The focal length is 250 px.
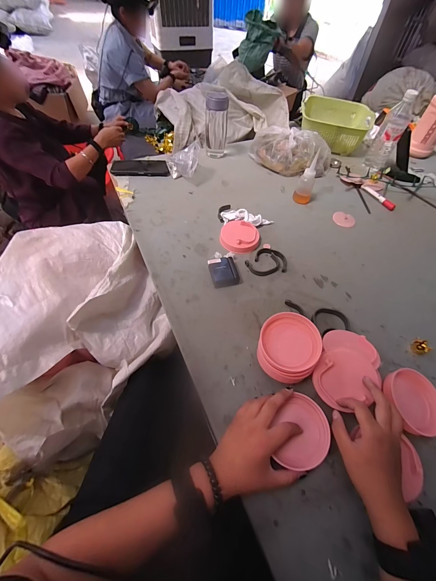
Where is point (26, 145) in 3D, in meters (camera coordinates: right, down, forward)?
(-0.720, -0.547, 0.951)

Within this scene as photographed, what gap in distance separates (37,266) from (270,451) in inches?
21.91

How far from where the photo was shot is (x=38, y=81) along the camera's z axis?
1.753 metres

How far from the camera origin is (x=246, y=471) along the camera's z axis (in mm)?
329

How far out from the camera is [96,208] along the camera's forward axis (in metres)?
1.266

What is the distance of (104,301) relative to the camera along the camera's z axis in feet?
1.723

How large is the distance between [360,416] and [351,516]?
128 millimetres

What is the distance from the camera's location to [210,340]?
473mm

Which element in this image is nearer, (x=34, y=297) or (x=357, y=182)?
(x=34, y=297)

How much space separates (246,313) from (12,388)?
412 millimetres

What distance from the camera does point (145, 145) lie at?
4.004 ft

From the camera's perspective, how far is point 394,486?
1.028 ft

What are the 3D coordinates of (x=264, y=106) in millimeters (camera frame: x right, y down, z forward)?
(225, -885, 1168)

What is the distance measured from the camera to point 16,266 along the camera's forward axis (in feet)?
1.749

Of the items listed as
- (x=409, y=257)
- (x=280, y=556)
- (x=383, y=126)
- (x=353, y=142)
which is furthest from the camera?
(x=353, y=142)

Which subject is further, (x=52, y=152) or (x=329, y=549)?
(x=52, y=152)

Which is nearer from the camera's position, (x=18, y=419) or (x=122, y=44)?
(x=18, y=419)

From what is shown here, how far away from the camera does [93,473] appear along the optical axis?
1.515 ft

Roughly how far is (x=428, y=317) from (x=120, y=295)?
2.208 ft

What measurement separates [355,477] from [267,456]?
4.45 inches

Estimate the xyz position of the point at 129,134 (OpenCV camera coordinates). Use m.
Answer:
(-0.435, -0.776, 1.235)

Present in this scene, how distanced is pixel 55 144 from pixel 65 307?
107.6cm

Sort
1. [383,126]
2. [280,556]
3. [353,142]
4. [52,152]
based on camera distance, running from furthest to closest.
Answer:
[52,152]
[353,142]
[383,126]
[280,556]
